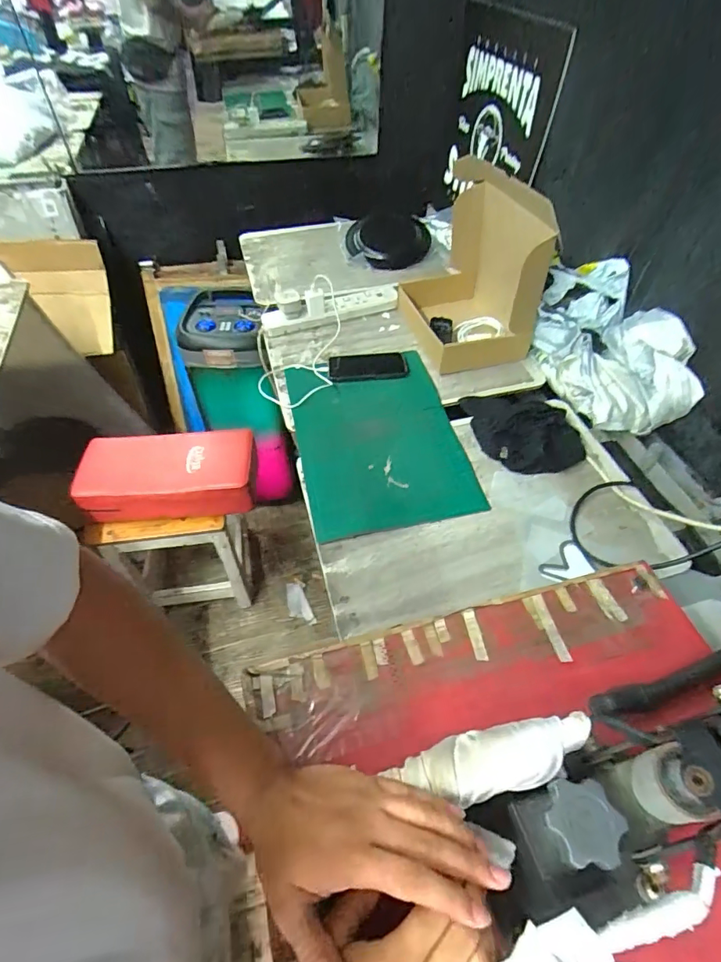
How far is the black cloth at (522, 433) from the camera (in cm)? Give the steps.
Edges: (460, 403), (585, 459)
Real span across the view ≈ 25.6 cm
Apparent span = √((585 - 460)² + (459 - 403)²) = 137 px
Focal length ≈ 480 px
Depth = focal length · real span / apparent span = 480 · 25.6 / 137 = 89.7 cm
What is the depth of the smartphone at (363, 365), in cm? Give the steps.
Edges: (328, 370), (407, 364)
Real span across the view ≈ 17.1 cm
Apparent span = √((407 - 328)² + (370 - 364)²) = 79 px
Depth = focal length · real span / apparent span = 480 · 17.1 / 79 = 103.9 cm
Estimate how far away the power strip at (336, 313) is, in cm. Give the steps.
Edges: (261, 320), (397, 291)
Real span across the view ≈ 33.4 cm
Apparent span = √((397 - 261)² + (320 - 291)²) = 139 px
Depth = focal length · real span / apparent span = 480 · 33.4 / 139 = 115.3 cm
